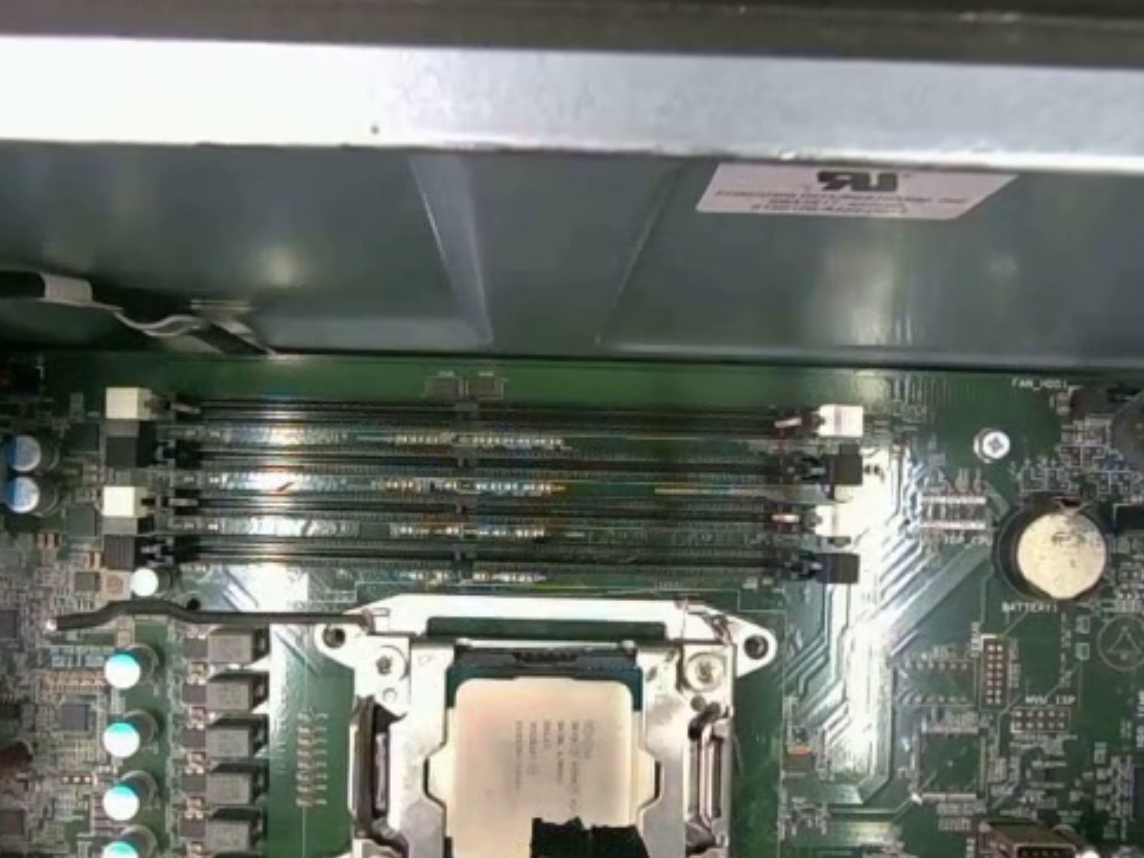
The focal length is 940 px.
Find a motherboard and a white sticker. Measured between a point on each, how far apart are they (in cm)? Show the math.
Motherboard: pixel (171, 592), depth ≈ 21.1 cm
White sticker: pixel (764, 190), depth ≈ 10.0 cm
Offset in the image plane ≈ 11.9 cm
Depth offset = 21.1 − 10.0 = 11.1 cm
Straight-line distance = √(offset in the image plane² + depth offset²) = √(11.9² + 11.1²) = 16.3 cm
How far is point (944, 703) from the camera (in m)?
0.212
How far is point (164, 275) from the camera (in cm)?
16.1
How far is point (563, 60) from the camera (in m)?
0.060
